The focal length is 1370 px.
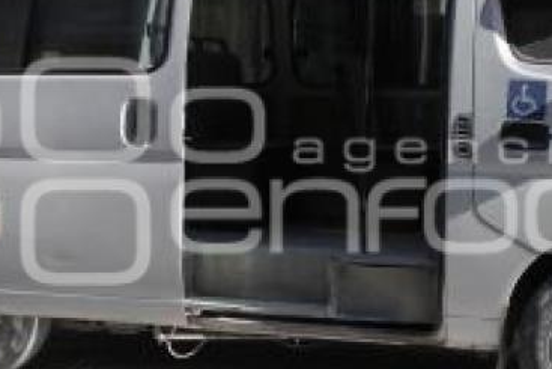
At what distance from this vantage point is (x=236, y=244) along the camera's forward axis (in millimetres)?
6559

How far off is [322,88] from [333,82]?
0.07m

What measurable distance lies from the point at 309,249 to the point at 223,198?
591mm

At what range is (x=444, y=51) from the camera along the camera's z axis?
604 cm

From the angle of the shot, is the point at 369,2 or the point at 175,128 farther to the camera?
the point at 369,2

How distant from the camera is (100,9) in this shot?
6.54 m

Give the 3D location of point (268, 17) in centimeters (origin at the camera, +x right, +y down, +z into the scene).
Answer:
(-4, -97, 802)

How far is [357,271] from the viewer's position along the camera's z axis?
6.27 metres

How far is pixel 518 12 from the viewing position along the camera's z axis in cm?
590

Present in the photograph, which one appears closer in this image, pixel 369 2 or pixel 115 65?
pixel 115 65

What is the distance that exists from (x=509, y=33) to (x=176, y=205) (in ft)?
5.64

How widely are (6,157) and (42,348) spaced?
126cm

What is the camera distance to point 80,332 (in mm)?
8228

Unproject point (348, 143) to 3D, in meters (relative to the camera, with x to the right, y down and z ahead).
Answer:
(0.40, -0.23, 7.69)

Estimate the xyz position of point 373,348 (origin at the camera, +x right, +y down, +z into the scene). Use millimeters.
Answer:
(550, 922, 7722)

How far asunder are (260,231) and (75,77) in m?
1.18

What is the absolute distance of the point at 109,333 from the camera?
26.9 feet

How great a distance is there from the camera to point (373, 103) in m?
8.11

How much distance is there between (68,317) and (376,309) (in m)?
1.50

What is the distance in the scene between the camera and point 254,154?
711 centimetres
